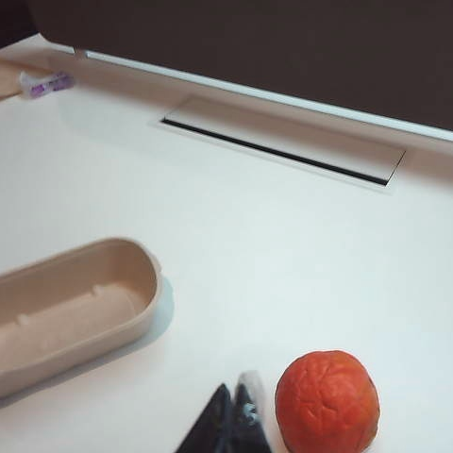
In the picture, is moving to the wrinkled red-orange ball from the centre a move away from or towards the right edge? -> towards
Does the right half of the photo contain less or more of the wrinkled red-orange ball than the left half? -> more
